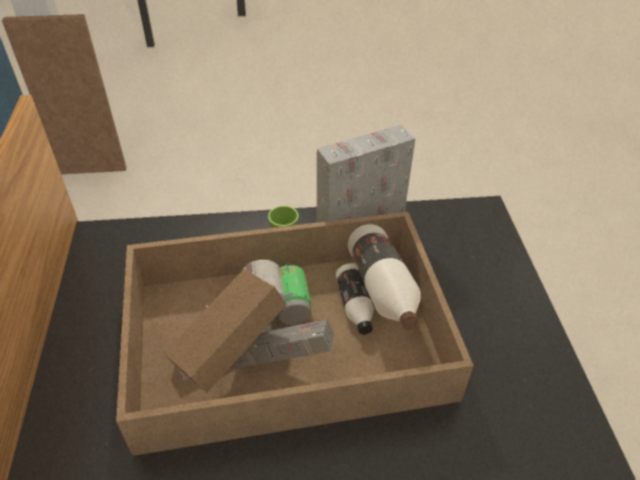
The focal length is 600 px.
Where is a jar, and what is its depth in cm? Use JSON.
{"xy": [294, 296], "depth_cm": 120.3}
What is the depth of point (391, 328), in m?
1.24
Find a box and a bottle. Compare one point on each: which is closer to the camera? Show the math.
Box: at (225, 329), depth ≈ 103.4 cm
Bottle: at (355, 297), depth ≈ 122.2 cm
Compare the depths: 103.4 < 122.2
Closer: box
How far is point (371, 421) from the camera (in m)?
1.09
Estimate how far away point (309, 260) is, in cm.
135.1
